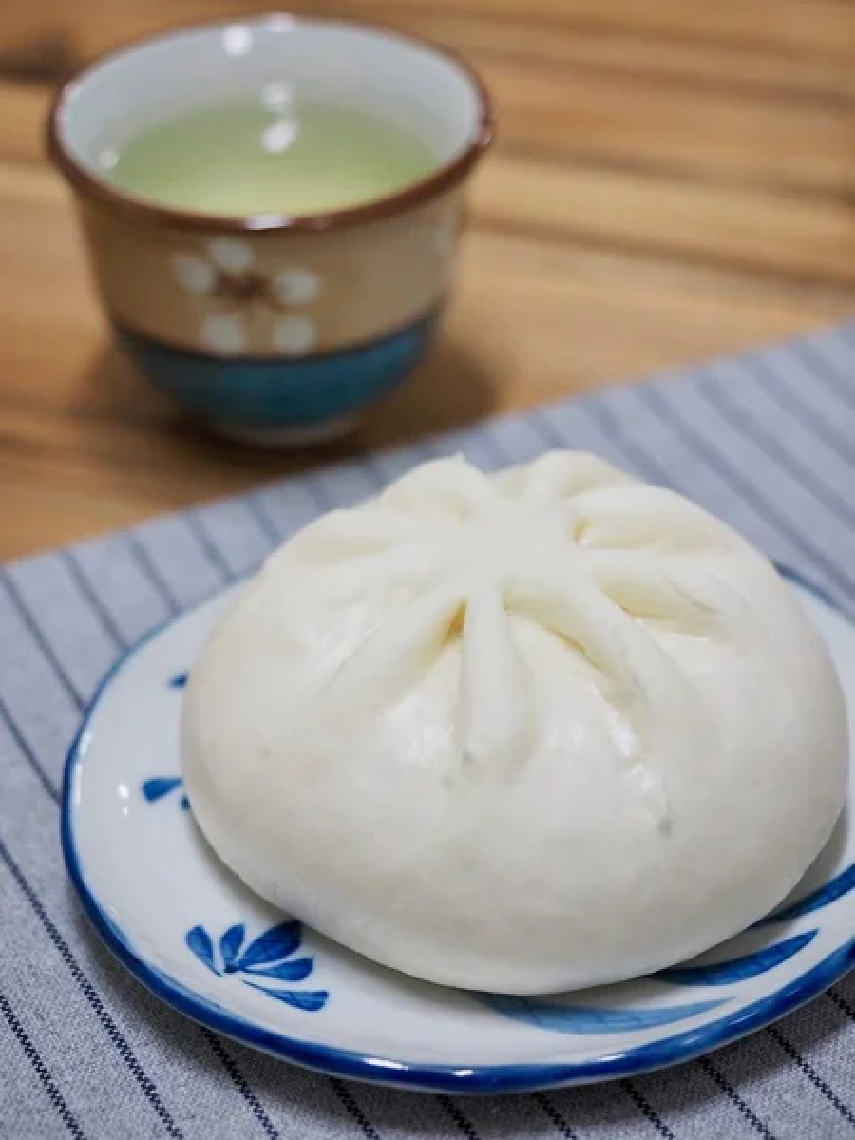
Prompt: Give me a length estimate for the cup rim at pixel (x=270, y=219). Give it in inches. A rough figure will do.
Response: Roughly 3 inches

Prompt: Estimate the teacup at pixel (x=272, y=270)'s real width, not how big it looks in the image. Give it in inches. A rough figure will do.
Response: Roughly 3 inches

Prompt: Determine the physical width of the steamed bun at pixel (x=519, y=726). Give it in inches. A rough figure will do.
Response: Roughly 4 inches

Prompt: Which of the cup rim at pixel (x=270, y=219) and the steamed bun at pixel (x=519, y=726) is at the greater distance from the camera?
Response: The cup rim

